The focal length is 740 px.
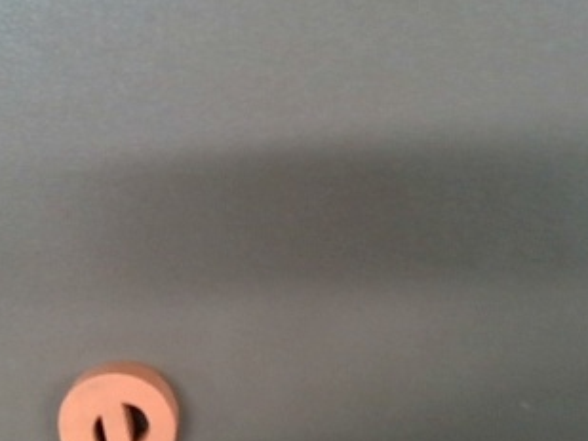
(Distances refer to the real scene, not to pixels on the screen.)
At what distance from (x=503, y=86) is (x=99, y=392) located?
4.16 inches

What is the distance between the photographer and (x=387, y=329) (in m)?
0.164

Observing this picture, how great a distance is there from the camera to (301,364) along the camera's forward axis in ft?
0.537

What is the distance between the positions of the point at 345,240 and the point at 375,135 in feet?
0.075

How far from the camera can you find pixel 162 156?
6.04 inches

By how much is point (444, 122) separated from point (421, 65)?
0.041 ft

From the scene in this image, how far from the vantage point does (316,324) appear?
0.162m

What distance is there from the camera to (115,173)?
0.153 meters

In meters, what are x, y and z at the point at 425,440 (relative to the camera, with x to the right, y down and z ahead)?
(0.029, 0.049, 0.169)

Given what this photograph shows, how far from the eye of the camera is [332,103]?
6.09 inches

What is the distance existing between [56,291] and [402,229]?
76 mm

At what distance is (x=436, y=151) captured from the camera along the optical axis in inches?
6.23

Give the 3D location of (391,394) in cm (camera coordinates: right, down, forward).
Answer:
(2.1, 3.9, 16.7)

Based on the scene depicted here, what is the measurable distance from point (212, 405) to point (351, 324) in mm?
36

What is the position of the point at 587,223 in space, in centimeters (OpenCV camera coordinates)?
(6.1, 0.1, 16.4)

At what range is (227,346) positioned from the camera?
161 millimetres

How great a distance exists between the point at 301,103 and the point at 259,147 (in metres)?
0.012

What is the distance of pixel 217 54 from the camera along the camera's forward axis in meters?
0.151
